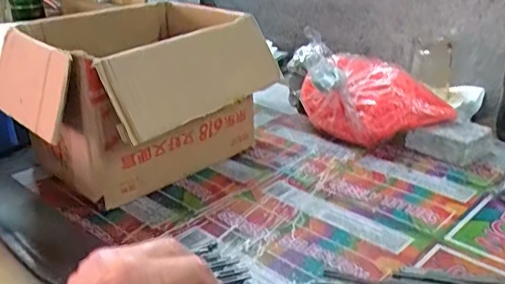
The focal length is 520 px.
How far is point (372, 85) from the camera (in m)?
0.57
